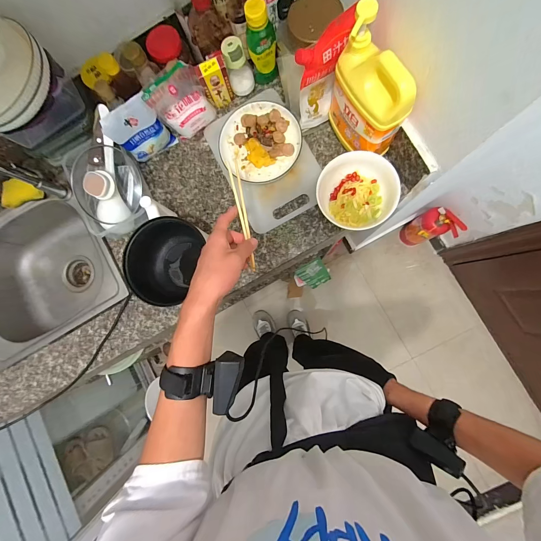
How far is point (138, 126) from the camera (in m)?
0.58
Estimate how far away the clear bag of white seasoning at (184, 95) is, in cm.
58.5
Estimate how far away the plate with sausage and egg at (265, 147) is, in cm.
62.3
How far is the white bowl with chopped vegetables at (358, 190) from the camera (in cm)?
57.1
